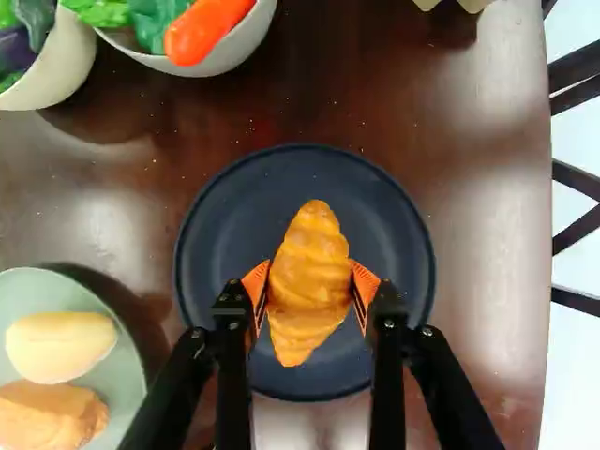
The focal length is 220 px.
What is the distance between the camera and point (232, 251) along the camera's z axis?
9.10 inches

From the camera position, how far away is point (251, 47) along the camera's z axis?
0.190 m

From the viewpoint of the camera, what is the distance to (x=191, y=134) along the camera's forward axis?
0.227 meters

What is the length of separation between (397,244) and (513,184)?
0.128 metres

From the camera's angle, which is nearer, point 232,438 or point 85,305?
point 232,438

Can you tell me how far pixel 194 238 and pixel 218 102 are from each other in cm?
13.9

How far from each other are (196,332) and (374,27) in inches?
11.61

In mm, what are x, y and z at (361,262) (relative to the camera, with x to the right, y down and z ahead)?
(53, 28, 226)

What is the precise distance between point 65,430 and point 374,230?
0.363 meters

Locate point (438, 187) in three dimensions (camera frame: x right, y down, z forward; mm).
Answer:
(128, -48, 219)

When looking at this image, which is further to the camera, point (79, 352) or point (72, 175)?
point (72, 175)

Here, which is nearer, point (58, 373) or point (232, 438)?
point (232, 438)

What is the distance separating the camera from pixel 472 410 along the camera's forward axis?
3.30 inches

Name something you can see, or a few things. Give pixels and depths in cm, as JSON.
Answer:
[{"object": "bright orange carrot", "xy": [202, 31], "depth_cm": 13.3}, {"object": "dark blue plate", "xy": [209, 235], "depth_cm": 22.6}, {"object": "croissant", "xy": [311, 280], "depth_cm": 15.2}, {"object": "pale green plate", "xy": [80, 292], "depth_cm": 23.8}]

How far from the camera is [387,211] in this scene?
0.215m

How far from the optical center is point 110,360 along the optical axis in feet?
0.808

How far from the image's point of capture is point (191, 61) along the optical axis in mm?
130

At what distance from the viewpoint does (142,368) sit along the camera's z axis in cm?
23.3
